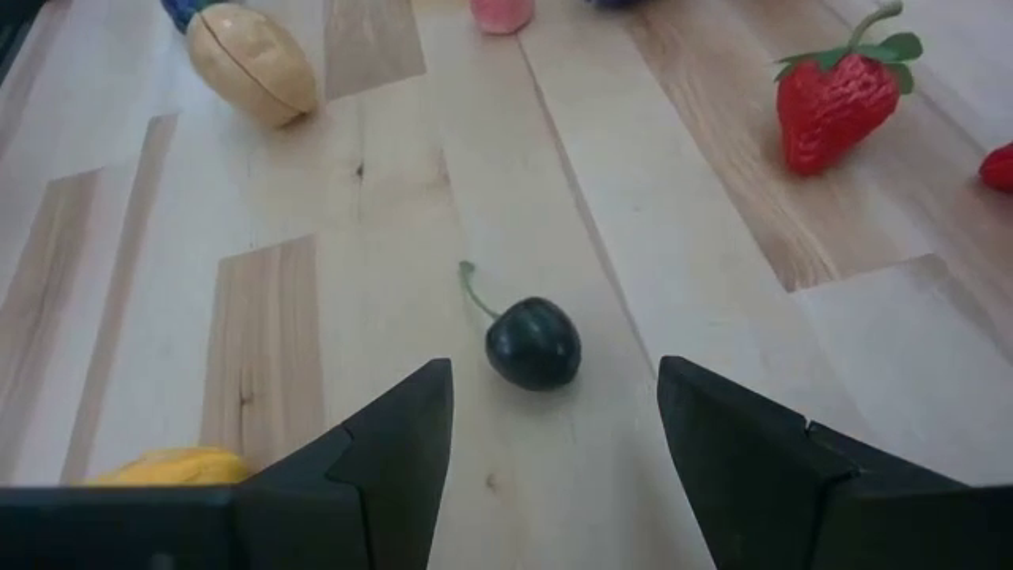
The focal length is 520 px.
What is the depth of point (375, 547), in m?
0.062
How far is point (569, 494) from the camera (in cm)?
12.9
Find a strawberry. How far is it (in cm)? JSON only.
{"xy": [842, 84], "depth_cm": 14.8}
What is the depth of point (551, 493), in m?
0.130
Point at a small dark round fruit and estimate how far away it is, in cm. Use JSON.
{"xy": [532, 339], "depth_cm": 13.0}
